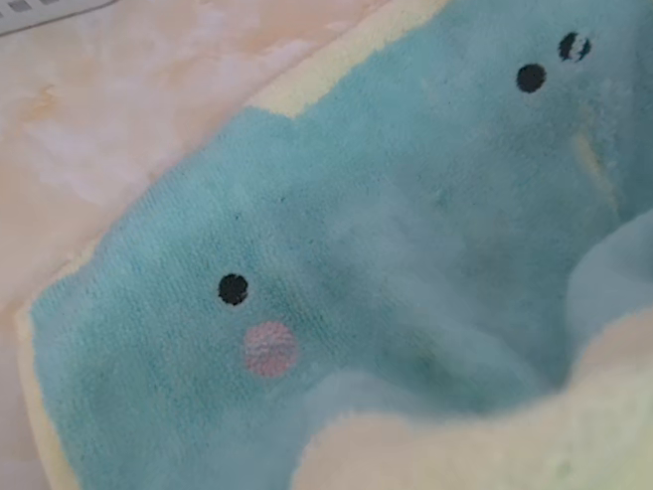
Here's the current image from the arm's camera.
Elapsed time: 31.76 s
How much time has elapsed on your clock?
31.76 s have elapsed.

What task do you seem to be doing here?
Handling or folding a cloth

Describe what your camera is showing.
A soft cloth with dark dots and a pink spot lies rumpled on a pale, marbled surface, with part of a light-coloured object at the top left corner.

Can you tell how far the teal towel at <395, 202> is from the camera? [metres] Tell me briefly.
Somewhere near 0.196 m.

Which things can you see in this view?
I can see a teal cloth with pale yellow edges, a marbled surface and part of a light grey object in the corner.

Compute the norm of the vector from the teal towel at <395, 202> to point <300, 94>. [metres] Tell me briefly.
approx 0.045 m

